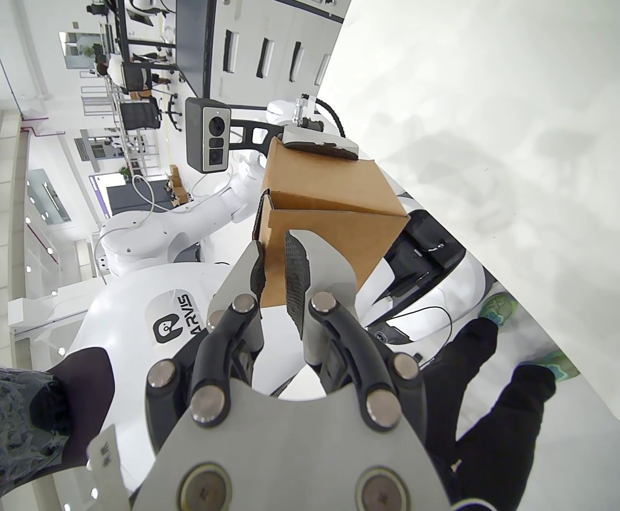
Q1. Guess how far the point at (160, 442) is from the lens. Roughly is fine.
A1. around 6 cm

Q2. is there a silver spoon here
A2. no

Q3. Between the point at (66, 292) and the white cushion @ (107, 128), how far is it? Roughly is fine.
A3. white cushion not found

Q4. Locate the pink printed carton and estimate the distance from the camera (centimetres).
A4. not in the image

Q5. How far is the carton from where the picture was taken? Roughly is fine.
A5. around 14 cm

